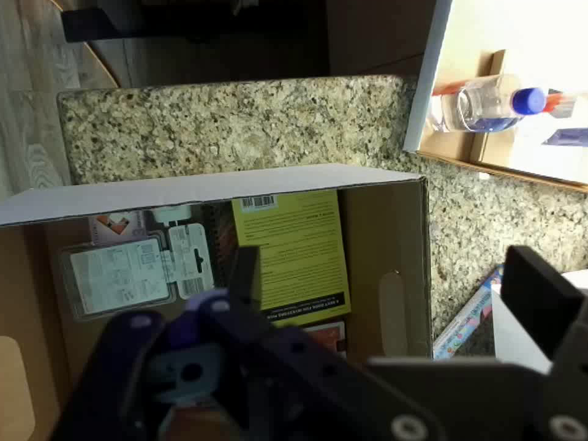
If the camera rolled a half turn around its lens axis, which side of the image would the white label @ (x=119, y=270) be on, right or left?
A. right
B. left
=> A
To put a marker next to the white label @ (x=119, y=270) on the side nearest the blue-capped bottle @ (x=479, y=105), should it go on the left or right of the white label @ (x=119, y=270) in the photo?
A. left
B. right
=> B
